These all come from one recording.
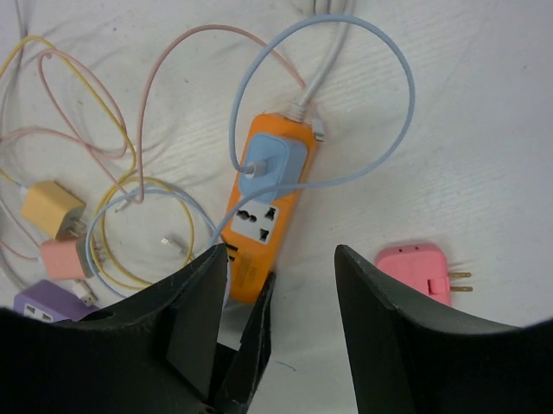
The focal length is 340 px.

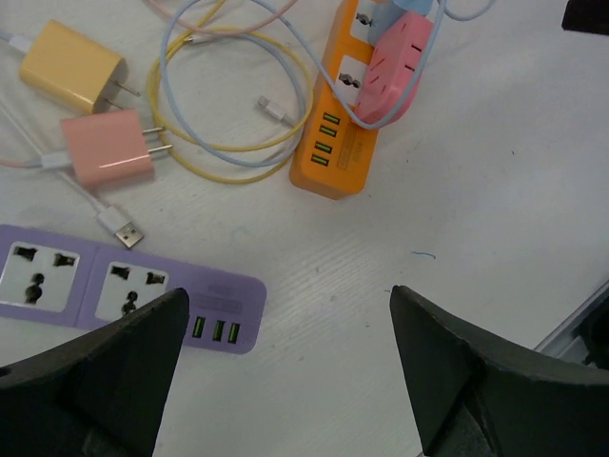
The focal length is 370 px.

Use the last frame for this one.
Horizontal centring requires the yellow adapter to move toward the right.
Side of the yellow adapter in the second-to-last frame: left.
